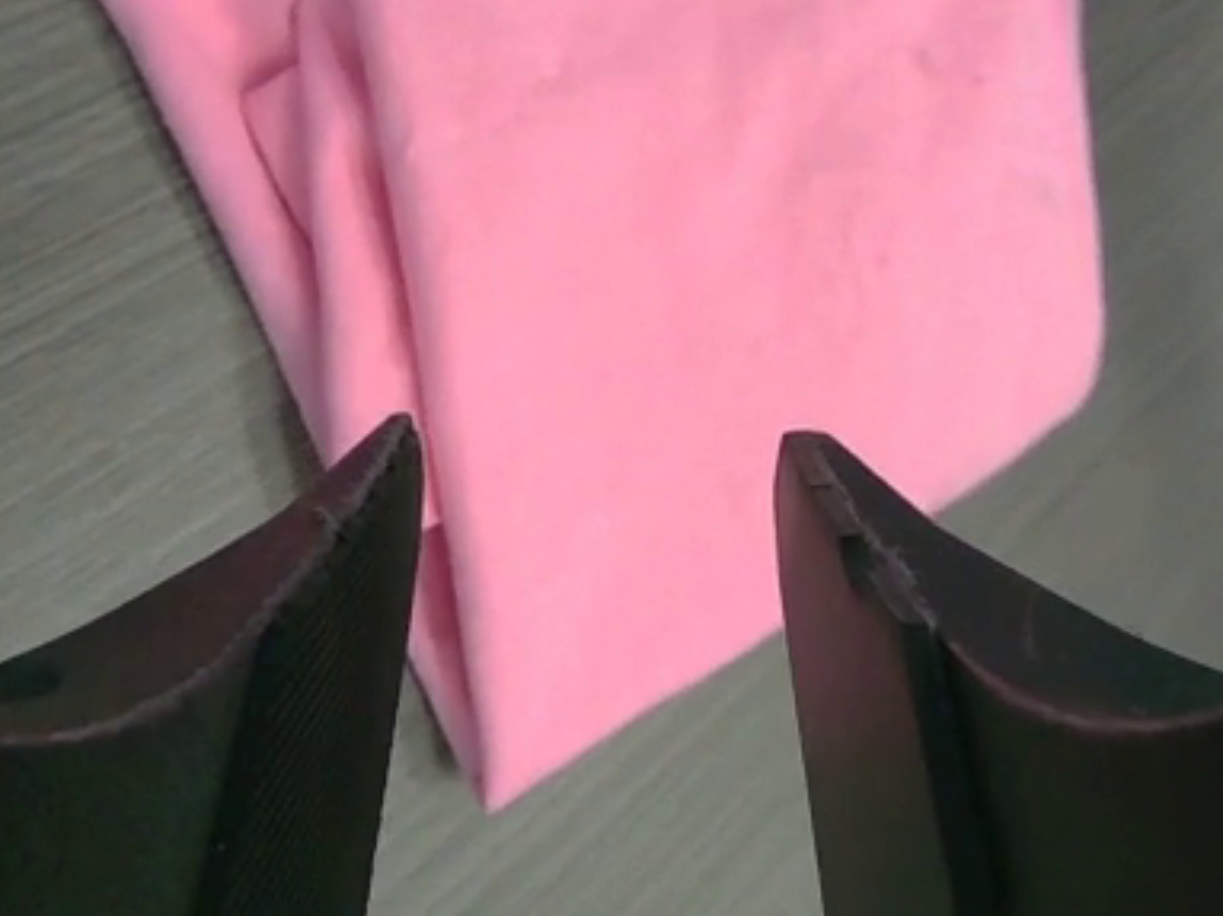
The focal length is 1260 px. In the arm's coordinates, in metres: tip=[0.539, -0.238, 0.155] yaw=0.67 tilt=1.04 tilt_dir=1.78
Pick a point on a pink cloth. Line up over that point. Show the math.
Pink cloth: pixel (614, 81)
Going straight down, the gripper lands at: (218, 378)
Gap right in the image ≈ 0.072 m
Gap up in the image ≈ 0.063 m
Image right, in the arm's axes = (cos(yaw), sin(yaw)) = (cos(0.67), sin(0.67)) = (0.784, 0.621)
Image up, in the arm's axes = (-sin(yaw), cos(yaw)) = (-0.621, 0.784)
Move = gap right × image right + gap up × image up = 0.072 × (0.784, 0.621) + 0.063 × (-0.621, 0.784) = (0.017, 0.094) m
Goal = tip + move = (0.539, -0.238) + (0.017, 0.094) = (0.556, -0.144) m
Length of the move = √(0.017² + 0.094²) = 0.096 m
Lined up already (within 0.02 m)? 0.096 ≥ 0.02, so no
